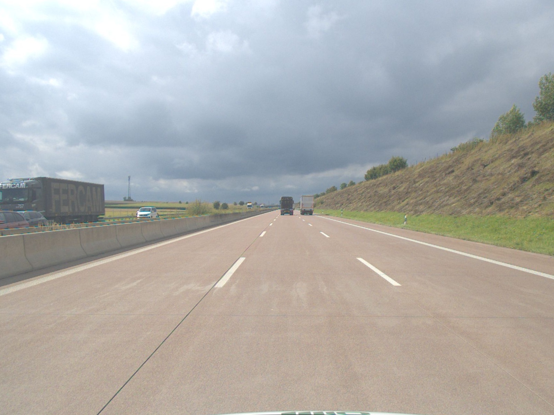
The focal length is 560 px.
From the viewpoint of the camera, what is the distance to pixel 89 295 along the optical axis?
961cm

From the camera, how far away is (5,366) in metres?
5.45

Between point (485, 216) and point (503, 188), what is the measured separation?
18.1ft

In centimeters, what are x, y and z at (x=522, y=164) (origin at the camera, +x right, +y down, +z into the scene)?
(2031, -339, 4559)

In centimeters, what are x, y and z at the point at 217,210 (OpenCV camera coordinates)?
(-544, 23, 5140)

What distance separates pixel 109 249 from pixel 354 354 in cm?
1426

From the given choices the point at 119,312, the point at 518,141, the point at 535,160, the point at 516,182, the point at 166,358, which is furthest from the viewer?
the point at 518,141

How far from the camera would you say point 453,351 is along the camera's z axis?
5.99 m

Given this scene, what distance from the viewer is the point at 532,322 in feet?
24.7

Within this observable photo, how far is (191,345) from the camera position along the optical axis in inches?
245

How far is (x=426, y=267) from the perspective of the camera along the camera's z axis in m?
14.1

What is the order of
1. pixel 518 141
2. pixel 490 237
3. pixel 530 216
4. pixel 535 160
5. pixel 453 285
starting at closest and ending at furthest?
pixel 453 285, pixel 490 237, pixel 530 216, pixel 535 160, pixel 518 141

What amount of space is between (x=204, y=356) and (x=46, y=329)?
240 centimetres

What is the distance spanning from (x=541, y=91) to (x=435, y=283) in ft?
200

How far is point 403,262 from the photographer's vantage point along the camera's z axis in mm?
15641

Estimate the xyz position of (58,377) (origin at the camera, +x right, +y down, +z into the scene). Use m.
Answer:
(-1.97, 1.46, 5.11)

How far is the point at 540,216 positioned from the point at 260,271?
22.9m

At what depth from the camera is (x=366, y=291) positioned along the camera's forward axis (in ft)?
33.4

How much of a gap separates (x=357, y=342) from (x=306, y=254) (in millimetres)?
11657

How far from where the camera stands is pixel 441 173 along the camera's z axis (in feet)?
252

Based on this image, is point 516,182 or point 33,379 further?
point 516,182

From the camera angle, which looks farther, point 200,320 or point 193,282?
point 193,282

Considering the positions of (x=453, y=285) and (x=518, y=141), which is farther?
(x=518, y=141)
